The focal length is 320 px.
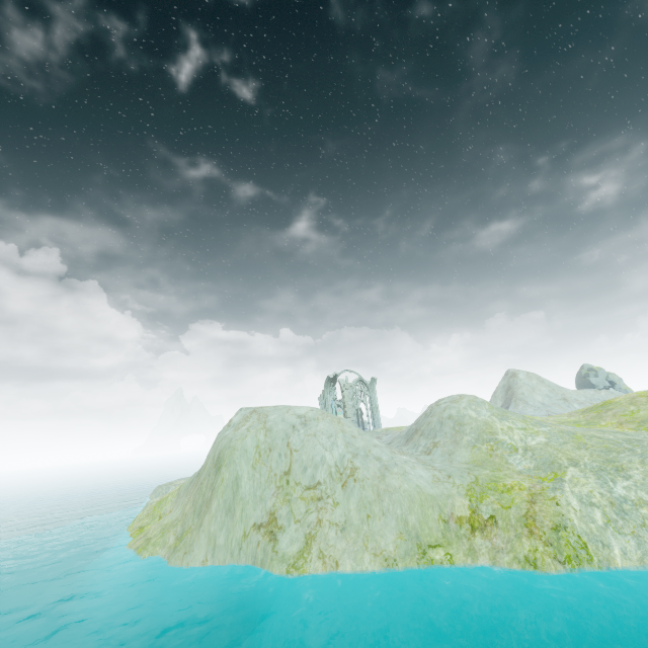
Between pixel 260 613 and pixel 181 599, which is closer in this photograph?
pixel 260 613

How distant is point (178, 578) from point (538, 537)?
1839 cm

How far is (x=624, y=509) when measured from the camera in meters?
14.6

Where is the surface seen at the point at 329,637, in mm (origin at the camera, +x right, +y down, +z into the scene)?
(221, 12460, 12883)

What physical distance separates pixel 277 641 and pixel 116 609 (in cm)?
1035

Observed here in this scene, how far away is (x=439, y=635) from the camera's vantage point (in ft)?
40.4

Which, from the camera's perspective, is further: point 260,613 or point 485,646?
point 260,613

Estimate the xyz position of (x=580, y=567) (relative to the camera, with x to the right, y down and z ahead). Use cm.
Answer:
(1049, 995, 1324)

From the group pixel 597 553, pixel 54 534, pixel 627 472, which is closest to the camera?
pixel 597 553

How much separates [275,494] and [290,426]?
4.48 m

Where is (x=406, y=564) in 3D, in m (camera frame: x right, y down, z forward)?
(3.87, 11.27, 15.19)

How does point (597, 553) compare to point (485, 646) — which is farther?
point (597, 553)

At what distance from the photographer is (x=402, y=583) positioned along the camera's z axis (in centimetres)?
1438

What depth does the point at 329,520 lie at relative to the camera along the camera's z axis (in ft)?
58.1

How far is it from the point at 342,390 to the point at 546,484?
33.6 metres

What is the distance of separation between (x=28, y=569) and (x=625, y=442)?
4601 cm

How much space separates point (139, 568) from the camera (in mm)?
19766

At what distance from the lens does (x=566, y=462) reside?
18.0m

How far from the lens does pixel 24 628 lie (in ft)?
59.1

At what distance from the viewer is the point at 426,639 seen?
40.0 ft

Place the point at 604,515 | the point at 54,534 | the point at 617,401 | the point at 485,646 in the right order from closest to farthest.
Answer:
the point at 485,646
the point at 604,515
the point at 617,401
the point at 54,534

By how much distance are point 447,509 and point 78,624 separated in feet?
67.4

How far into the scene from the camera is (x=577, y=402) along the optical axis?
5906cm
